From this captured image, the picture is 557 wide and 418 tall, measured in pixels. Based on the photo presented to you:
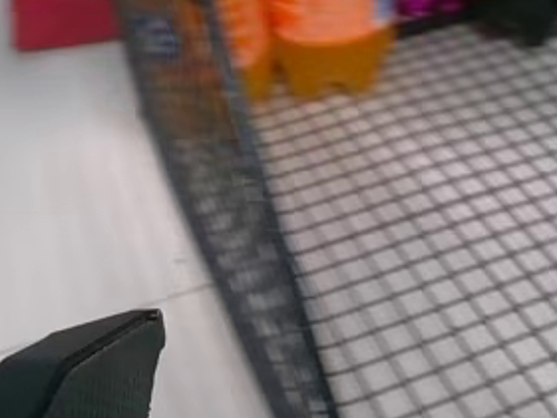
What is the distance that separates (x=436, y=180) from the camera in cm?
34.2

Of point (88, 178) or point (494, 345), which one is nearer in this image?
point (494, 345)

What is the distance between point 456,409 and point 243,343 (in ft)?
0.261

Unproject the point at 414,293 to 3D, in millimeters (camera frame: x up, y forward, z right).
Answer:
(-32, 292, 51)

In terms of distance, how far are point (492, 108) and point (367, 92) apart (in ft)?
0.206

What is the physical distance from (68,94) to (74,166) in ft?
0.215

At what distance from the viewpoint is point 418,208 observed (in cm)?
33.0

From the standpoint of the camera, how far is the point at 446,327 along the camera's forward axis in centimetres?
27.7

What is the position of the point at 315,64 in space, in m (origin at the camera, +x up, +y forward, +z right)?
(0.068, 0.381, 0.018)

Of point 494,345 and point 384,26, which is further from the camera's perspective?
point 384,26

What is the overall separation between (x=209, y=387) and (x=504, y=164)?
166mm

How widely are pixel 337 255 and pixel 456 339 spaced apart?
63 mm

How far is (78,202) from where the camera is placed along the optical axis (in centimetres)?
36.2

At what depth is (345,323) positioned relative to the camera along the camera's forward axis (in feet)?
0.935

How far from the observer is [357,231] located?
0.322 meters

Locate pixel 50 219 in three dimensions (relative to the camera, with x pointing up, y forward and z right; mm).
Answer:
(-5, 356, -98)

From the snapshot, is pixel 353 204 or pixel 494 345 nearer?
pixel 494 345

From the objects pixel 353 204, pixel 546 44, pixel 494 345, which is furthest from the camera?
pixel 546 44

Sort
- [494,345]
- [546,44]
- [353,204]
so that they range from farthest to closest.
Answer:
[546,44] → [353,204] → [494,345]

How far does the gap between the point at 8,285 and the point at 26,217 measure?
0.042 metres

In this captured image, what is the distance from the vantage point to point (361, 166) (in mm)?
356

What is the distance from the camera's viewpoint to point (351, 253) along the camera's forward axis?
0.313 metres

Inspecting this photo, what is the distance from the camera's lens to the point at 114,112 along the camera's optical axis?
0.414m
